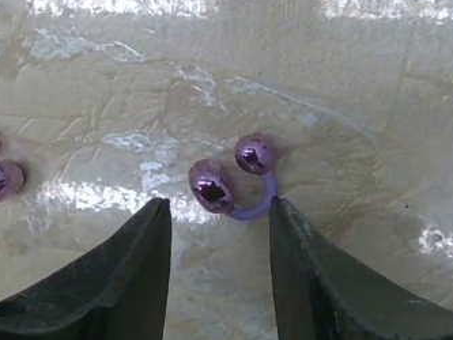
What forward distance along the tool axis separates the fingertips from the tiny purple earbud at pixel [2, 178]?
Looks like 3.1 cm.
Could you work out how far sideways the hand must move to line up with the tiny purple earbud at pixel [2, 178]?
Maybe 7.8 cm left.
